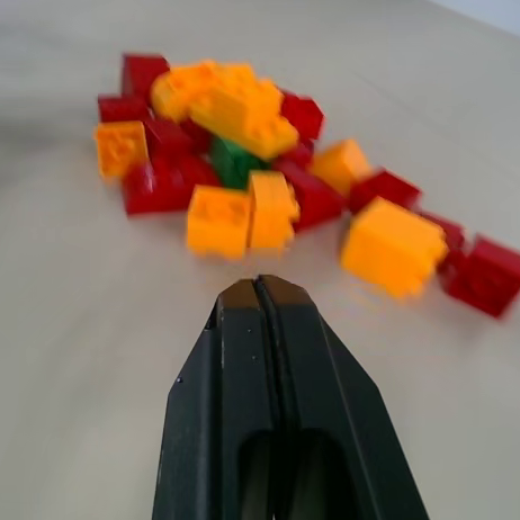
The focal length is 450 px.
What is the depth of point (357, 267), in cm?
23.1
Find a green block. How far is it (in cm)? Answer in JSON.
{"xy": [233, 163], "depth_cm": 25.8}
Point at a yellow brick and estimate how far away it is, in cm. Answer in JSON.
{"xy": [221, 212], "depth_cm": 23.1}
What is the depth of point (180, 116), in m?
0.285
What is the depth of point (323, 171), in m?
0.280
